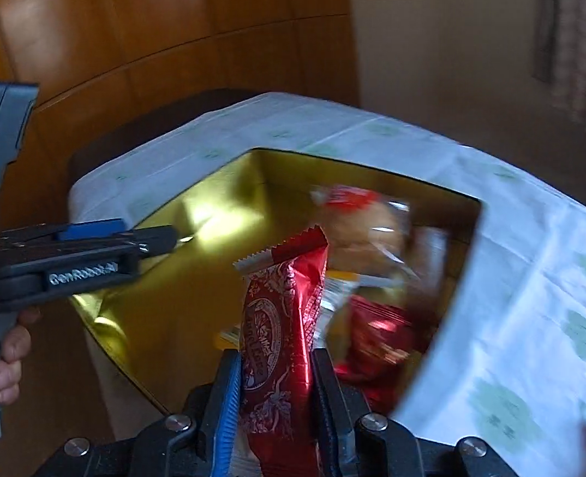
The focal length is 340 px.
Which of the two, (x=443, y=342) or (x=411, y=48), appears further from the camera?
(x=411, y=48)

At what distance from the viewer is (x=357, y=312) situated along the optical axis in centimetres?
22.3

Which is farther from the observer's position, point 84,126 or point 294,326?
point 84,126

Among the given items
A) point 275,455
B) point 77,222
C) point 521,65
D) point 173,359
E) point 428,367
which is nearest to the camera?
point 275,455

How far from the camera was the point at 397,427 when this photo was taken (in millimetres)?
73

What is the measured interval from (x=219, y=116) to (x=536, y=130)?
1180 millimetres

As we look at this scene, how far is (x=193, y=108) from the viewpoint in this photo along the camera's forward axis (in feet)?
2.75

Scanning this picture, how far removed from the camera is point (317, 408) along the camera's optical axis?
3.60 inches

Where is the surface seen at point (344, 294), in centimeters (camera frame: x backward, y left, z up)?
(-22.9, -3.6, -3.8)

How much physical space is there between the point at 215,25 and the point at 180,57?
0.20 metres

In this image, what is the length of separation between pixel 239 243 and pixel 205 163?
9.24 inches

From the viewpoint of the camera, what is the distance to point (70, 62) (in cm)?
85.9

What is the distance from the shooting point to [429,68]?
132.4cm

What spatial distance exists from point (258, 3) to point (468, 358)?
1.50 meters

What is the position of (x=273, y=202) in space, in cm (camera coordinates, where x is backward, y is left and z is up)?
(-39.8, 2.3, 4.3)

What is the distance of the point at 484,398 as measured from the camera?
186mm

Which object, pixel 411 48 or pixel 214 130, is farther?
pixel 411 48

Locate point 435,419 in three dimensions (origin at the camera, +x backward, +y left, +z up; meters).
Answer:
(-0.181, -0.095, -0.115)

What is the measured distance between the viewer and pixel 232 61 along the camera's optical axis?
1262mm

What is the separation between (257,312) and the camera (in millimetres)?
118

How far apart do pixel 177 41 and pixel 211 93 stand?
1.270 feet

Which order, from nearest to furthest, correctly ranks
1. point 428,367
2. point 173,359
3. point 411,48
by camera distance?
point 428,367, point 173,359, point 411,48

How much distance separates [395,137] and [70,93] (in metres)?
1.09
